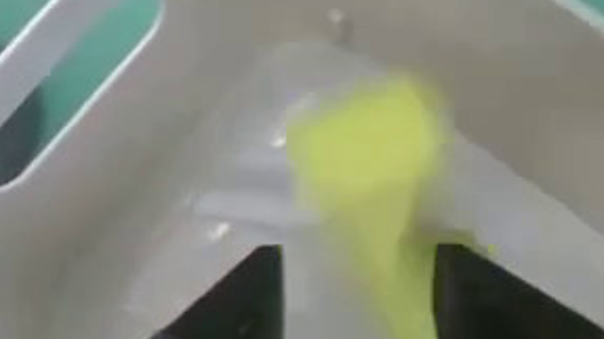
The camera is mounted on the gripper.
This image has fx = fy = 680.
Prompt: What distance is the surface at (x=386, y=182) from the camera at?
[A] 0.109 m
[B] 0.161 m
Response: B

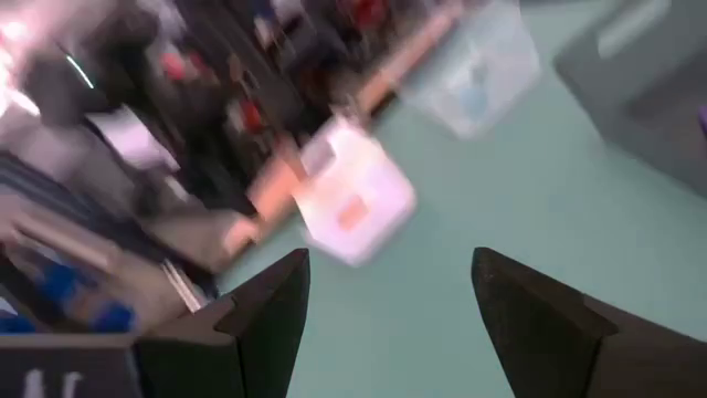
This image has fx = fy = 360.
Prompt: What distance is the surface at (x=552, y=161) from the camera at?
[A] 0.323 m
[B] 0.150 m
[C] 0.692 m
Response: A

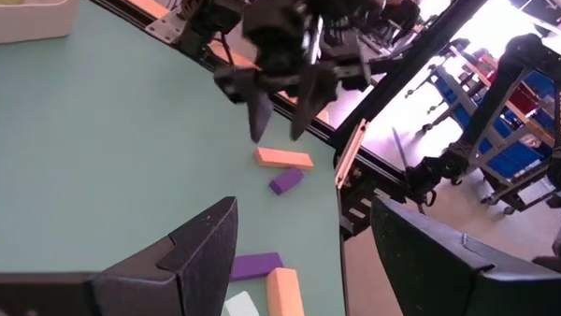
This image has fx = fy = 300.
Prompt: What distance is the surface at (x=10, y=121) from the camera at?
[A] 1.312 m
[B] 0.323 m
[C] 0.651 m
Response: B

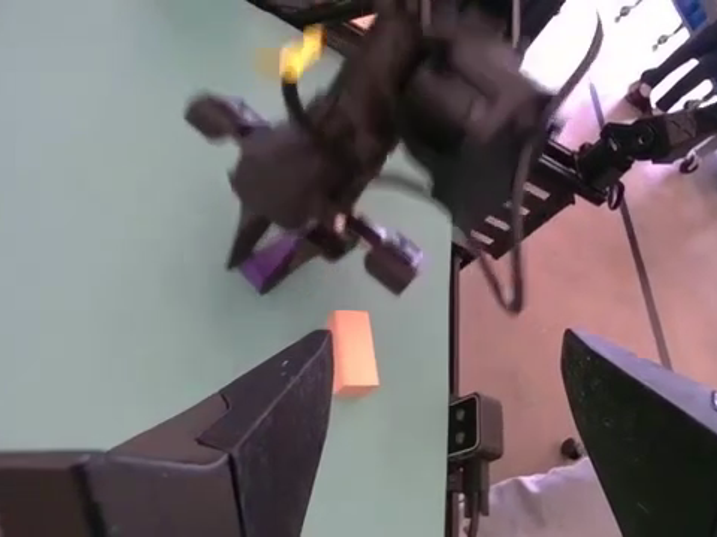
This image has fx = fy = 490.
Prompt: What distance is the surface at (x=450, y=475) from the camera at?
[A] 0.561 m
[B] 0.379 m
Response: B

